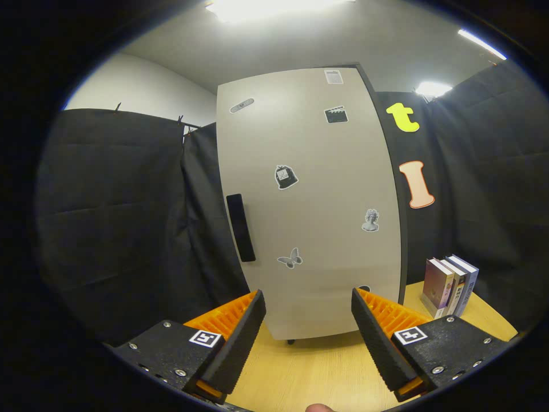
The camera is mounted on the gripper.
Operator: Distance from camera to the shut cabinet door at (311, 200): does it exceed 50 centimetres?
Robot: No
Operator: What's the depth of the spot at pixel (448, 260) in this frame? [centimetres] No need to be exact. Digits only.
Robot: 39
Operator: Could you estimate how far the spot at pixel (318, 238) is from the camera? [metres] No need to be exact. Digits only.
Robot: 0.32
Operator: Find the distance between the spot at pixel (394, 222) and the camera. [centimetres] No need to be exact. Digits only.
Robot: 29
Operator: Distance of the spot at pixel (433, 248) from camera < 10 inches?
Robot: No
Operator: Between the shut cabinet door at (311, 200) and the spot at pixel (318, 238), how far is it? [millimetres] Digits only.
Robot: 79
